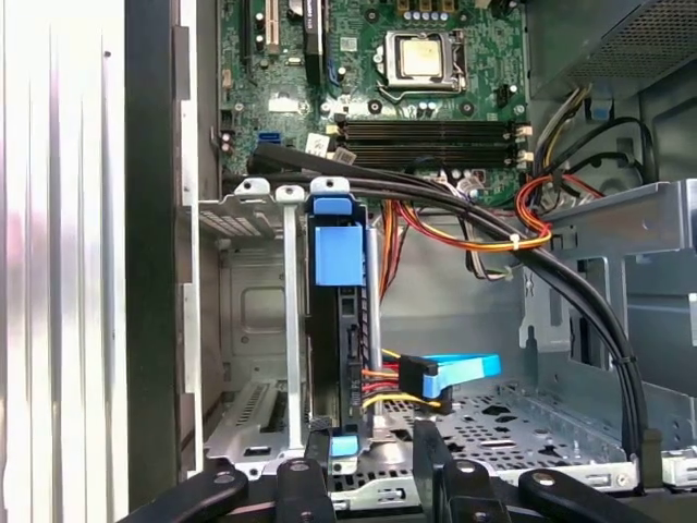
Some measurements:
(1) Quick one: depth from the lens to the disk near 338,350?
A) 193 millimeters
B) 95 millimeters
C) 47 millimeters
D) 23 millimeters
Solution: A) 193 millimeters
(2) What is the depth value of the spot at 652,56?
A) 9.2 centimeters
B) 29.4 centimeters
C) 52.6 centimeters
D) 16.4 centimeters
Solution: B) 29.4 centimeters
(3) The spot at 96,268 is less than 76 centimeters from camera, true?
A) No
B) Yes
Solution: B) Yes
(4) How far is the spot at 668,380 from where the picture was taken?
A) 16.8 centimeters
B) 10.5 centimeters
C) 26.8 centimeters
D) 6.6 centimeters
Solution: C) 26.8 centimeters
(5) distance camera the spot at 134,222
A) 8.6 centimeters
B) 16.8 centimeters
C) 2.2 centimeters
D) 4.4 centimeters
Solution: B) 16.8 centimeters
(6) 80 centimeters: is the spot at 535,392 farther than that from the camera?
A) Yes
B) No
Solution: B) No
